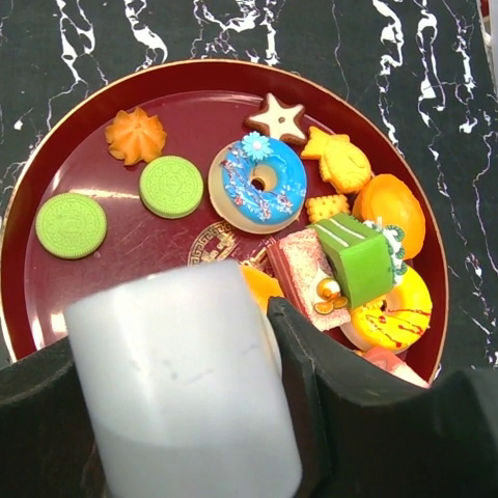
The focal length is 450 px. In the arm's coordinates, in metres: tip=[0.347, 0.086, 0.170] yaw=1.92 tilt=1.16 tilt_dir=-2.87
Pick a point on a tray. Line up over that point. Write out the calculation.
Tray: at (200, 93)
Going straight down, the gripper lands at: (201, 306)
Error right in the image ≈ 0.019 m
Error up in the image ≈ 0.188 m
Image right, in the arm's axes = (cos(yaw), sin(yaw)) = (cos(1.92), sin(1.92)) = (-0.342, 0.940)
Image up, in the arm's axes = (-sin(yaw), cos(yaw)) = (-0.940, -0.342)
Move = error right * image right + error up * image up = 0.019 * (-0.342, 0.940) + 0.188 * (-0.940, -0.342) = (-0.183, -0.046) m
Goal = tip + move = (0.347, 0.086) + (-0.183, -0.046) = (0.164, 0.040) m
Distance to move = sqrt((-0.183)^2 + (-0.046)^2) = 0.189 m
Lined up already (within 0.02 m)? 0.189 >= 0.02, so no
